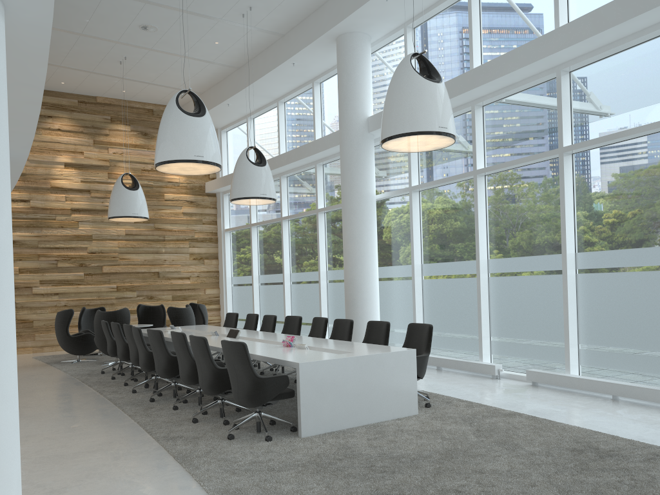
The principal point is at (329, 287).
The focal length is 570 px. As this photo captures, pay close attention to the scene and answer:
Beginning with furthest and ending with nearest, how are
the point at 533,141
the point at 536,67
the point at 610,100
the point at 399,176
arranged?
the point at 399,176
the point at 533,141
the point at 536,67
the point at 610,100

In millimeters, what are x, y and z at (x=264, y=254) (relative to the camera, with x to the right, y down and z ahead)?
(-1752, -879, 15305)

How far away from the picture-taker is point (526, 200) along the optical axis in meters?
8.31

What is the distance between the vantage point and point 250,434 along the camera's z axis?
5716 mm

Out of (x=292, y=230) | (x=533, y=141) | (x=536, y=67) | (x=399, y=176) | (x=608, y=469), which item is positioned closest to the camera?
(x=608, y=469)

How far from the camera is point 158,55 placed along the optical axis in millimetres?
12689

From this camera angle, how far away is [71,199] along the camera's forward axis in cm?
1490

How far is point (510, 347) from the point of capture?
8.65m

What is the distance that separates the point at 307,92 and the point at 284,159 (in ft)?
5.56

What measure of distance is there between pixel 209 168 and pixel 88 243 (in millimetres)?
8863

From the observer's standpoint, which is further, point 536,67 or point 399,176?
point 399,176

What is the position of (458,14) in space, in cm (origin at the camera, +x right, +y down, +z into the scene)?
(211, -448, 938)

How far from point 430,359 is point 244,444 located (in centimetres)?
497

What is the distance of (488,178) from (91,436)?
6.65 meters

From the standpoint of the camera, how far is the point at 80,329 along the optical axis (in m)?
13.3

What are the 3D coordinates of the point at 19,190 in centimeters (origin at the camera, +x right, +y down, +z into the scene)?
(-777, -241, 1428)

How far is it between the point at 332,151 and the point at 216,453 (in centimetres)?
829

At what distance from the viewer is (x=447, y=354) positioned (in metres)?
9.86

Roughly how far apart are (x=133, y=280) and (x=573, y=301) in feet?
38.7

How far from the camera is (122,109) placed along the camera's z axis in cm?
1559

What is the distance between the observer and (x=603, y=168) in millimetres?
7224

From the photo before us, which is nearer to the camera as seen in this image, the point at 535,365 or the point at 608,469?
the point at 608,469

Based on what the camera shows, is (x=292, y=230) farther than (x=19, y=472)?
Yes
